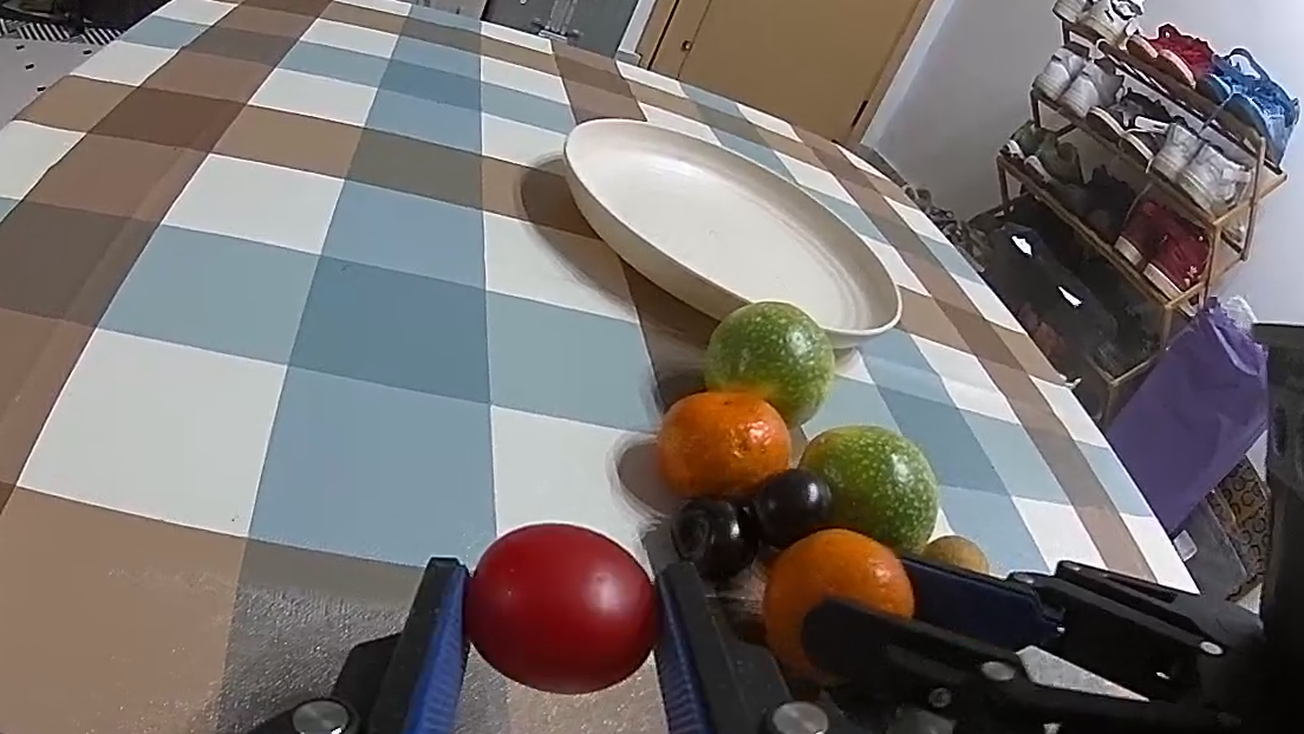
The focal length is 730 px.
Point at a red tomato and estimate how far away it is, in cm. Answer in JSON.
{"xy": [558, 603], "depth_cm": 10.8}
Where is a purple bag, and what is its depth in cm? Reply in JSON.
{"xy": [1174, 459], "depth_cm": 120.8}
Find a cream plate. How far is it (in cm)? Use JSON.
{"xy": [702, 219], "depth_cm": 45.0}
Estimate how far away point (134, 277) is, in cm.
24.3
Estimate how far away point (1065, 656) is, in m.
0.16
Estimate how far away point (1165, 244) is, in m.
1.27
